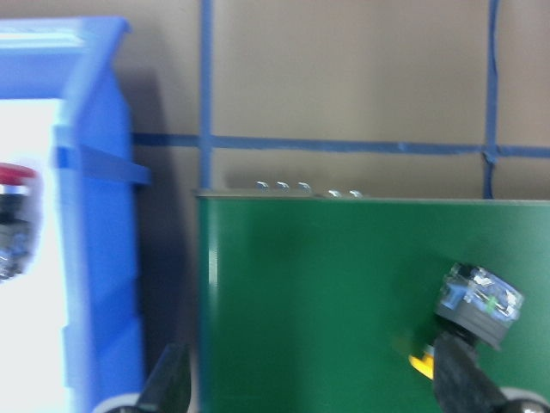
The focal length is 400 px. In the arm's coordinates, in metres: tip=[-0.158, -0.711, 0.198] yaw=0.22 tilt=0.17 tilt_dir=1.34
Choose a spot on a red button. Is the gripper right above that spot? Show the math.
Red button: at (12, 174)
Where the gripper would land: (283, 296)
Error right in the image ≈ -0.194 m
Error up in the image ≈ 0.093 m
Image right, in the arm's axes = (cos(yaw), sin(yaw)) = (cos(0.22), sin(0.22)) = (0.976, 0.218)
Image up, in the arm's axes = (-sin(yaw), cos(yaw)) = (-0.218, 0.976)
Move = error right × image right + error up × image up = -0.194 × (0.976, 0.218) + 0.093 × (-0.218, 0.976) = (-0.210, 0.048) m
Target = tip + move = (-0.158, -0.711) + (-0.210, 0.048) = (-0.368, -0.663) m
Distance to move = √((-0.210)² + 0.048²) = 0.215 m
Lined up (within 0.02 m)? 0.215 ≥ 0.02, so no
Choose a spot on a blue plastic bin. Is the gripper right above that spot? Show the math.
Blue plastic bin: at (52, 58)
Where the gripper would land: (283, 296)
Error right in the image ≈ -0.145 m
Error up in the image ≈ 0.161 m
Image right, in the arm's axes = (cos(yaw), sin(yaw)) = (cos(0.22), sin(0.22)) = (0.976, 0.218)
Image up, in the arm's axes = (-sin(yaw), cos(yaw)) = (-0.218, 0.976)
Move = error right × image right + error up × image up = -0.145 × (0.976, 0.218) + 0.161 × (-0.218, 0.976) = (-0.177, 0.126) m
Target = tip + move = (-0.158, -0.711) + (-0.177, 0.126) = (-0.335, -0.585) m
Distance to move = √((-0.177)² + 0.126²) = 0.217 m
Lined up (within 0.02 m)? 0.217 ≥ 0.02, so no
